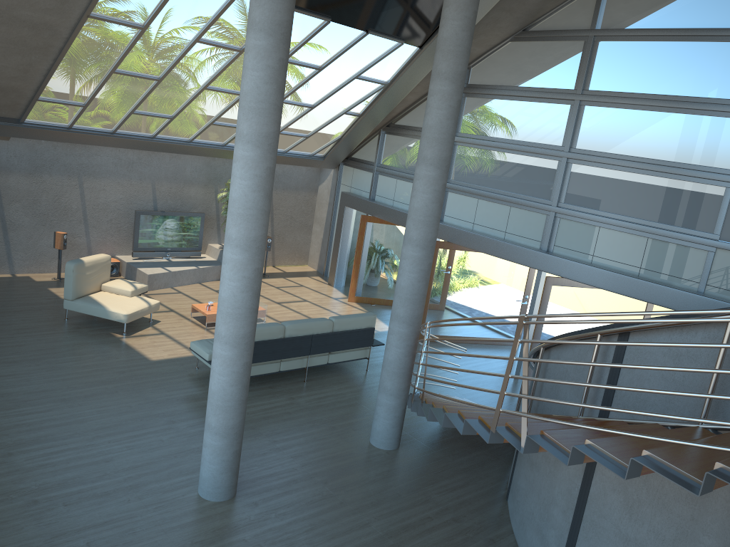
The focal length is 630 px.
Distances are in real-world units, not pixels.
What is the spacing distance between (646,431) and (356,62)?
8311 mm

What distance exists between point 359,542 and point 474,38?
27.2 ft

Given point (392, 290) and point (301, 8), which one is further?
point (392, 290)

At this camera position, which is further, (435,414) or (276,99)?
(276,99)

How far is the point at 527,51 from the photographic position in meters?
10.6

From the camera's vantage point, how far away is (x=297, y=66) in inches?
413

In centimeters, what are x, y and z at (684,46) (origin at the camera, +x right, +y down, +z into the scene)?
(443, -315, 876)

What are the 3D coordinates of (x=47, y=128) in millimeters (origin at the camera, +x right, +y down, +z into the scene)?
(-5497, -2511, 10942)

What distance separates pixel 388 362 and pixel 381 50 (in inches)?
219

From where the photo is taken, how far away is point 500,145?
36.2 ft

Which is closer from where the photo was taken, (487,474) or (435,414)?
(435,414)

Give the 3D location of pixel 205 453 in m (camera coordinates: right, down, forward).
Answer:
(-1.55, 1.75, 6.14)

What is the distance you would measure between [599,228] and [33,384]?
8.28m

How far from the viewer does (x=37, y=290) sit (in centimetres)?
1159

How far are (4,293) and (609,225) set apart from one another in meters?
10.3

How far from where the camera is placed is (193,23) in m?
8.78

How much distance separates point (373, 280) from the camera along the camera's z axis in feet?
46.4

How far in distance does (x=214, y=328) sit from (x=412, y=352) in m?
4.77

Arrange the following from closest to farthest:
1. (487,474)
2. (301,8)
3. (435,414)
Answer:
(435,414)
(487,474)
(301,8)

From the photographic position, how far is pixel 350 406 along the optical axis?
8805 millimetres

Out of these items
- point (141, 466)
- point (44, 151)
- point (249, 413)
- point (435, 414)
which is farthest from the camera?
point (44, 151)

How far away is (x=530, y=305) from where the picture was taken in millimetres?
10657

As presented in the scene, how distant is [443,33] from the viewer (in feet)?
22.2
